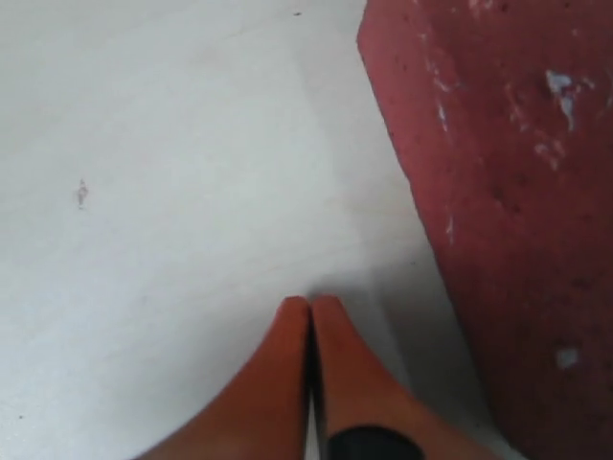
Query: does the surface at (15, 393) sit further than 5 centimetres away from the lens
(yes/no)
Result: yes
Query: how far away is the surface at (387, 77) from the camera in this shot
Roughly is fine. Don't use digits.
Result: twelve centimetres
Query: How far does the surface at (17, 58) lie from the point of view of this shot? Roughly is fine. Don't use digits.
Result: fourteen centimetres
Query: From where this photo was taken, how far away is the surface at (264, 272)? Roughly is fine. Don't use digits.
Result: thirteen centimetres
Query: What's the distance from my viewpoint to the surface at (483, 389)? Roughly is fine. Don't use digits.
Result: thirteen centimetres
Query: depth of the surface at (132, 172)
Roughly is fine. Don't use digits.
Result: thirteen centimetres
